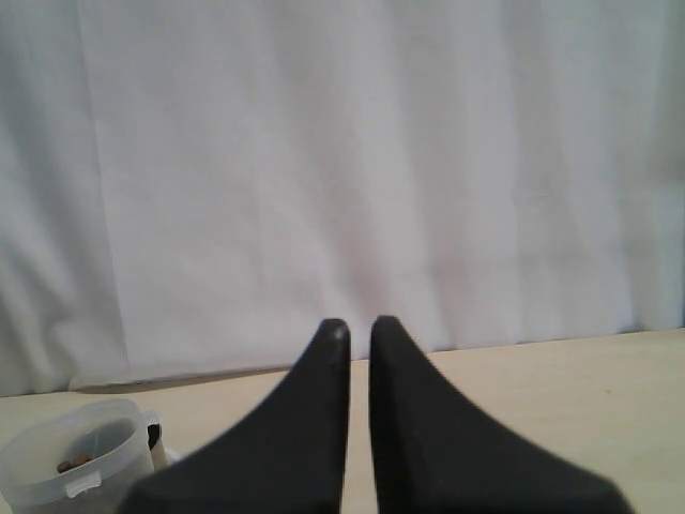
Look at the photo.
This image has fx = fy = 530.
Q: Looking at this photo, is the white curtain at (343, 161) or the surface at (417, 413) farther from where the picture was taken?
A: Of the two, the white curtain at (343, 161) and the surface at (417, 413), the farther is the white curtain at (343, 161).
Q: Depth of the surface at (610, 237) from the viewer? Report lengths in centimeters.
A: The distance from the camera to the surface at (610, 237) is 67.1 centimetres.
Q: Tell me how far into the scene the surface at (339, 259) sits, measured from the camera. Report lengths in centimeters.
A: From where the picture was taken, the surface at (339, 259) is about 68.9 centimetres away.
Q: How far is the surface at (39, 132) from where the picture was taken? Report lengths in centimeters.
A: The camera is separated from the surface at (39, 132) by 65.9 centimetres.
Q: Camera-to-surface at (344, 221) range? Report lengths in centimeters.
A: The surface at (344, 221) lies at roughly 67.6 centimetres from the camera.
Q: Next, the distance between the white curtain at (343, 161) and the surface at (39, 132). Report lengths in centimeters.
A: From the white curtain at (343, 161) to the surface at (39, 132) it is 37.8 centimetres.
